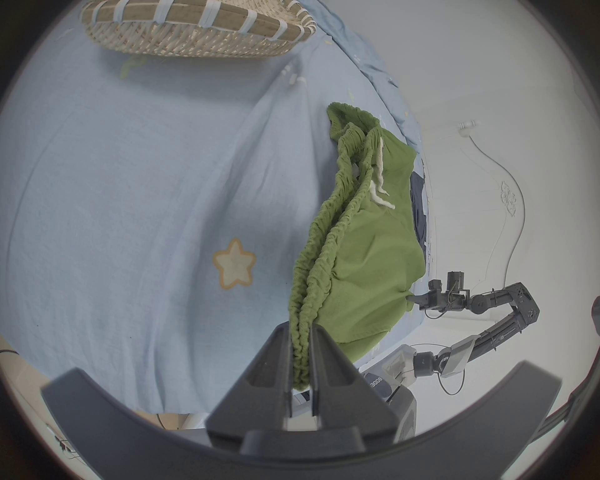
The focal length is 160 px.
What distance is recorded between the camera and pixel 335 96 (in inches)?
9.40

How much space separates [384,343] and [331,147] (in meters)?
0.416

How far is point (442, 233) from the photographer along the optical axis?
78.9 cm

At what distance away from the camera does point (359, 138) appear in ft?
0.590

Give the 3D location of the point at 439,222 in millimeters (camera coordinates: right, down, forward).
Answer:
(876, -113, 822)

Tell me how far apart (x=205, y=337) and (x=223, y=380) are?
0.044 metres

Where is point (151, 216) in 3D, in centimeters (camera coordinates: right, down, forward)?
(-9.5, -1.5, 8.0)

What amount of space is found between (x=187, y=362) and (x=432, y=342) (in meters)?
1.026

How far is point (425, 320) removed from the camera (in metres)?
0.684

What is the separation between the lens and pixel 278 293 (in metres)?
0.141

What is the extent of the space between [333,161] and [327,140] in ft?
0.107

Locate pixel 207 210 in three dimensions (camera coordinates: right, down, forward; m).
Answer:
(-0.066, -0.022, 0.106)

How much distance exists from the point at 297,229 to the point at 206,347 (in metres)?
0.129

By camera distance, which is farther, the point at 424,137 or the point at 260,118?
the point at 424,137

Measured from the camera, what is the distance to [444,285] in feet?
2.254

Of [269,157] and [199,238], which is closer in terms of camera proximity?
[199,238]

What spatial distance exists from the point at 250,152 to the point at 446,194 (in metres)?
1.236

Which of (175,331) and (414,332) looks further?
(414,332)

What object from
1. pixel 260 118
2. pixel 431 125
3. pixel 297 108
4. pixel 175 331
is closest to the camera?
pixel 175 331

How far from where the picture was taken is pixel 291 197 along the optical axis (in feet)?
0.517

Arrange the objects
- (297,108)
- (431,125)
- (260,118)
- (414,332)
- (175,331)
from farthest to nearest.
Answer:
(431,125), (414,332), (297,108), (260,118), (175,331)

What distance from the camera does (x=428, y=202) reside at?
0.902 metres

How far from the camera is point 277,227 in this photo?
14.6 centimetres
